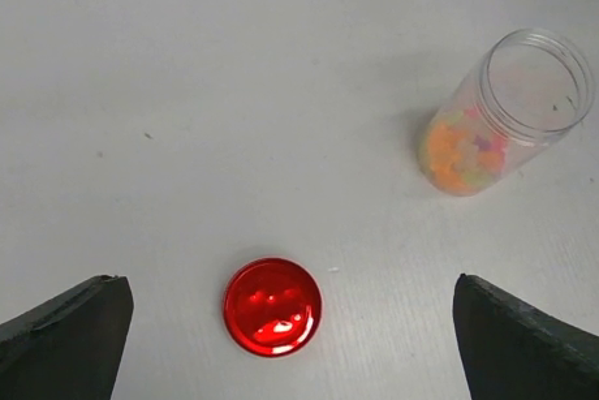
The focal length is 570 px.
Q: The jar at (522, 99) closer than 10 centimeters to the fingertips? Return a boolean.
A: false
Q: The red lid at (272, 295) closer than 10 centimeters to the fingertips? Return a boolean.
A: false
